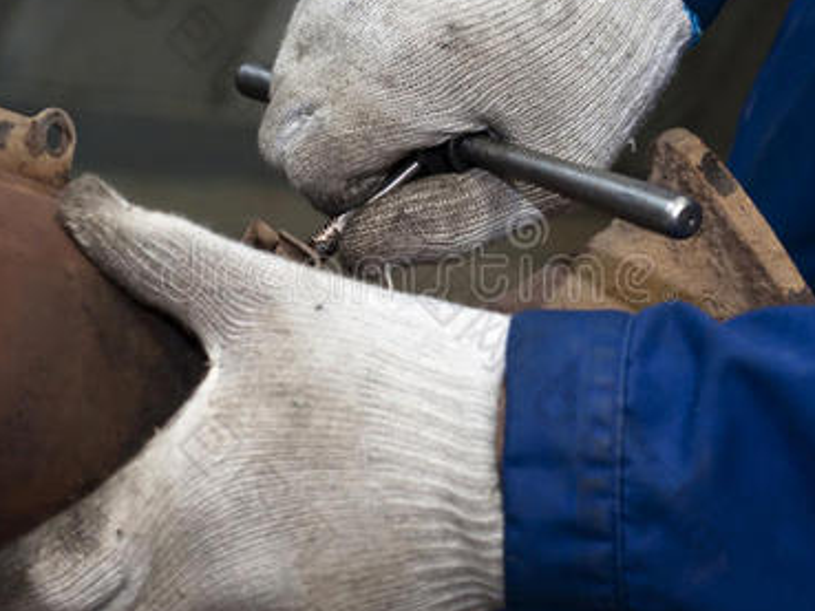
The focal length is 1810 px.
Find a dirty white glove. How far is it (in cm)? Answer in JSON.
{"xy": [272, 475], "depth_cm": 54.3}
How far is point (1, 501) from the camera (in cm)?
53.7
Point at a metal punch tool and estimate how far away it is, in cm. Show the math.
Position in the image: (513, 166)
Opposite edges: (239, 91), (699, 210)
Apparent span = sqrt((699 - 239)^2 + (210 - 91)^2) = 475 px
Actual span ≈ 16.6 cm
Depth = focal length * actual span / apparent span = 1810 * 16.6 / 475 = 63.3 cm
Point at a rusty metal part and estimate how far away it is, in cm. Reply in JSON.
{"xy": [692, 261], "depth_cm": 70.2}
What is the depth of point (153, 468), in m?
0.55
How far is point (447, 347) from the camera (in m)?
0.55
